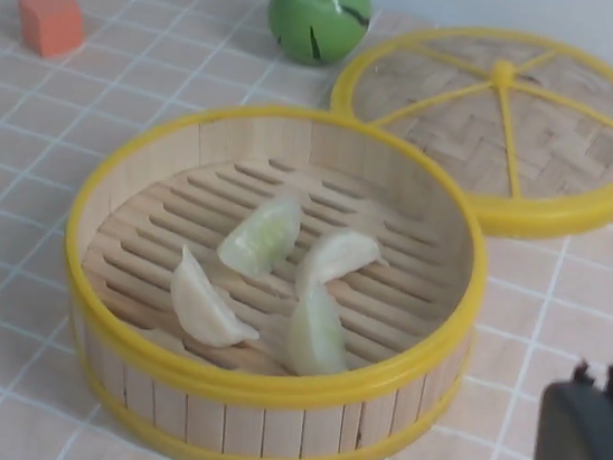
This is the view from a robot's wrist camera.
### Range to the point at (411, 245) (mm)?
584 mm

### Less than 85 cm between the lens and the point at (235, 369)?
Yes

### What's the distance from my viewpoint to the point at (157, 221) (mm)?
576 mm

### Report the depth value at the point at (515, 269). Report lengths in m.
0.625 m

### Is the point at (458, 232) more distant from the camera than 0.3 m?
Yes

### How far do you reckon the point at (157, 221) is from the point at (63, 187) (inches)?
4.2 in

